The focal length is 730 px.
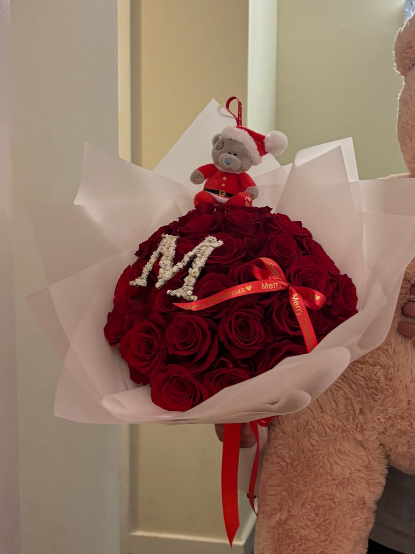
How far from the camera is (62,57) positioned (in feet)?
3.70

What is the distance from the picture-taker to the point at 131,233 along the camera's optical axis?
0.81m

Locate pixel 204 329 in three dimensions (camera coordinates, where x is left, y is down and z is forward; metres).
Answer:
(0.00, 0.05, 0.67)

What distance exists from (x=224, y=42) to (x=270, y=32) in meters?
0.42

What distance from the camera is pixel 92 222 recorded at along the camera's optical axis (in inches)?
30.4

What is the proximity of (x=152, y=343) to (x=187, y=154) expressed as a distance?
0.33 metres

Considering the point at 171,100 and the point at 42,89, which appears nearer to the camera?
the point at 42,89

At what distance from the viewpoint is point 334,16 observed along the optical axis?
271cm

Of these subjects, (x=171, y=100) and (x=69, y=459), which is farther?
(x=171, y=100)

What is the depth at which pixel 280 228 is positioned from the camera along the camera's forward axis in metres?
0.74

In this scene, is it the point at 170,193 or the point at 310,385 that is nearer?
the point at 310,385

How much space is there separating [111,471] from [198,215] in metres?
0.78

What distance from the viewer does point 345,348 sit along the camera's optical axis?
2.21ft

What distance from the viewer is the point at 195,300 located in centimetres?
68

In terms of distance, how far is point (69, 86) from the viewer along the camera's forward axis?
3.79 feet

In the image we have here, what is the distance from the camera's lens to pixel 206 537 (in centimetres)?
266

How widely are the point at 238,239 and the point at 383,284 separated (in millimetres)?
156

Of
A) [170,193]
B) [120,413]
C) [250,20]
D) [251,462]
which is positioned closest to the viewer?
[120,413]

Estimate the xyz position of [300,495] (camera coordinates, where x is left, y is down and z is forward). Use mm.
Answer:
(-112, 261, 883)

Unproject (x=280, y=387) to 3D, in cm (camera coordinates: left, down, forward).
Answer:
(-6, 10, 65)

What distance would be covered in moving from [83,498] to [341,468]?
574mm

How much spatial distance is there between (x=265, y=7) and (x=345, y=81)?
1.42 ft

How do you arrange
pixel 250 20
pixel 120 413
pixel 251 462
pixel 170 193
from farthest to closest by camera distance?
pixel 250 20
pixel 251 462
pixel 170 193
pixel 120 413
